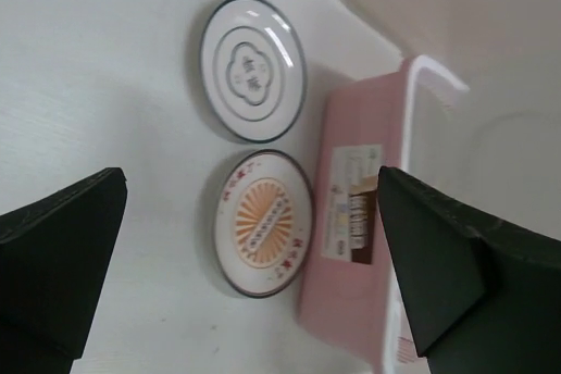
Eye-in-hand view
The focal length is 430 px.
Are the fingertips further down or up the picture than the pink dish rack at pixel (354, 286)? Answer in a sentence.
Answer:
The fingertips are further up in the picture.
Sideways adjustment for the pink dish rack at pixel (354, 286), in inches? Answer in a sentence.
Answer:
The lateral offset of the pink dish rack at pixel (354, 286) from the gripper fingertips is 4.5 in to the right.
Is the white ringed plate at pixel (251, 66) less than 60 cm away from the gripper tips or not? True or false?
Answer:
true
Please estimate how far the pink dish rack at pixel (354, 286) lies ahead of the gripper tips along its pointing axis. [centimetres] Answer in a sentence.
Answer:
The approach-axis offset between the TCP and the pink dish rack at pixel (354, 286) is 9.4 cm.
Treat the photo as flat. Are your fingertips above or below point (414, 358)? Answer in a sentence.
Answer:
The fingertips appear above point (414, 358) in the photo.
